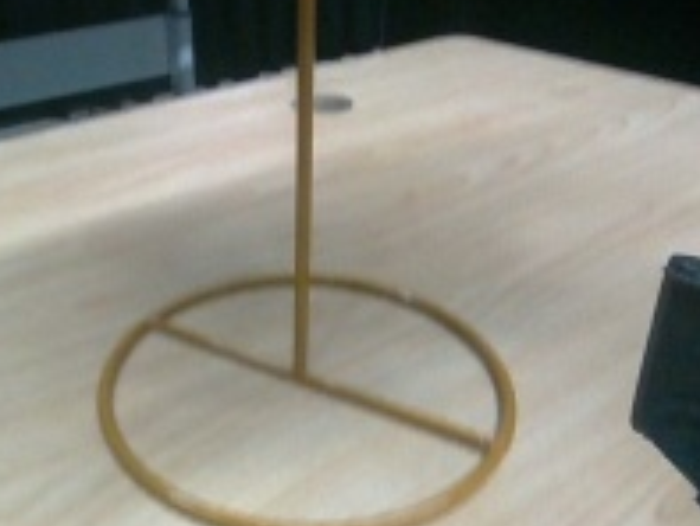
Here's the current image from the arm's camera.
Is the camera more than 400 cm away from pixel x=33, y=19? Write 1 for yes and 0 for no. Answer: 0
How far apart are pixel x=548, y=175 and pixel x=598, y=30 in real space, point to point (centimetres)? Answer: 134 cm
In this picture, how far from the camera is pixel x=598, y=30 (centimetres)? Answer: 172 cm
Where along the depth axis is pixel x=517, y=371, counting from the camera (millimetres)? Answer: 327 mm
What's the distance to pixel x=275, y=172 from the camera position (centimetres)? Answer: 50 cm
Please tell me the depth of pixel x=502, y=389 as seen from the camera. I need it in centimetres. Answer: 31 cm
